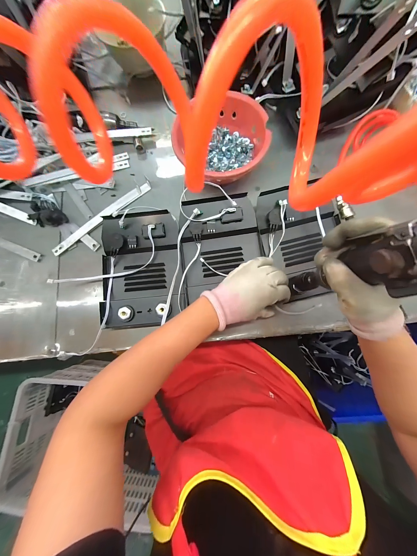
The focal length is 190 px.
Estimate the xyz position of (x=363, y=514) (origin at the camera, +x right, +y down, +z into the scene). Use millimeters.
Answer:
(140, 214, 174)

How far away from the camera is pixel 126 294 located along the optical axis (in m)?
0.37

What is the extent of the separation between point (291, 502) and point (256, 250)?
1.085 ft

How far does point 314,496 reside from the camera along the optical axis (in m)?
0.19

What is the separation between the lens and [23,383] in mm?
786

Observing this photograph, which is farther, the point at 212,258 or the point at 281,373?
the point at 281,373

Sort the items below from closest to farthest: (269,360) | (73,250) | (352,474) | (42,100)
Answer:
(42,100), (352,474), (73,250), (269,360)

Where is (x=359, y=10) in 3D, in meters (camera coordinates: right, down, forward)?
(0.223, -0.396, 0.282)

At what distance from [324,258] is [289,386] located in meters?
0.33

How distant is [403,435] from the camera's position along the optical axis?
0.26 meters

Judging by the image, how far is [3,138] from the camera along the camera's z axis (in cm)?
36.8

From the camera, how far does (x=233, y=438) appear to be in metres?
0.27

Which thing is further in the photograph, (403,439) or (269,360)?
(269,360)

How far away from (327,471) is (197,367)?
303 millimetres

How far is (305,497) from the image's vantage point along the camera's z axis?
0.622ft

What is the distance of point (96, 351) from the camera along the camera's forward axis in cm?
36.4

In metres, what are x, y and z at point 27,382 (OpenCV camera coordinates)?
(-0.751, 0.434, 0.795)

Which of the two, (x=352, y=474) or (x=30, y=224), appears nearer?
(x=352, y=474)

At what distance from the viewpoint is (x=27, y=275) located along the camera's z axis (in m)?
0.41

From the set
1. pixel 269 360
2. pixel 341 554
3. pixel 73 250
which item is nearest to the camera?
pixel 341 554

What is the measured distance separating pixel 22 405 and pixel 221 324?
107.3 centimetres

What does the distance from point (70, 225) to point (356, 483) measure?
58.8 centimetres

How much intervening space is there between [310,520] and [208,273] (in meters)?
0.32
